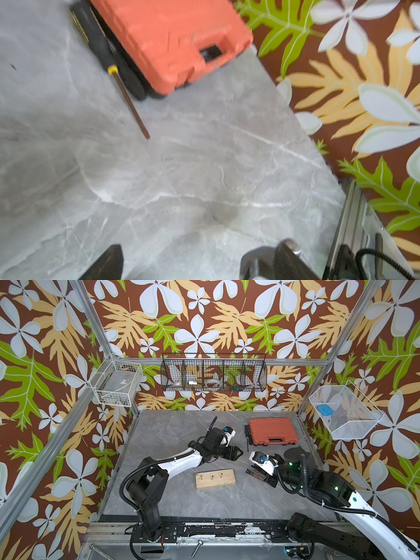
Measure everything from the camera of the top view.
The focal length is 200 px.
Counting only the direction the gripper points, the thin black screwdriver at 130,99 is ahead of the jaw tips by 210 mm.
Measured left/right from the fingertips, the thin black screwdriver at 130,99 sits 93 mm left.
